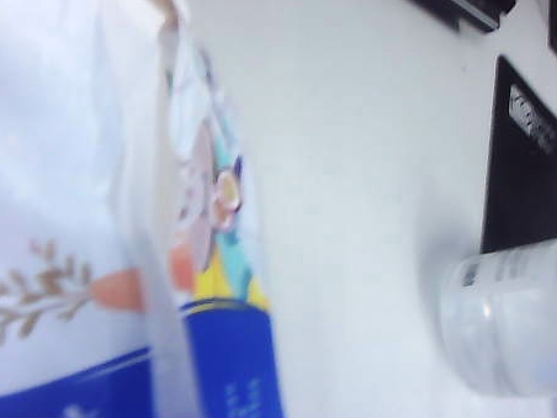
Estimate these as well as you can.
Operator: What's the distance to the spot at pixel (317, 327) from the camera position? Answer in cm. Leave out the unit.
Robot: 25.3
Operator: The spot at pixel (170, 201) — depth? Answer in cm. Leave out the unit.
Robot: 14.4
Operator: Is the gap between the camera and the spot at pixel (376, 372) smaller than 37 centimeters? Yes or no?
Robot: yes
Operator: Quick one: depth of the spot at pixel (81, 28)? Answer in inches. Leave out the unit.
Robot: 5.5
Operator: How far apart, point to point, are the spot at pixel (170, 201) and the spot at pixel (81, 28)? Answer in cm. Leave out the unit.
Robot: 4.6
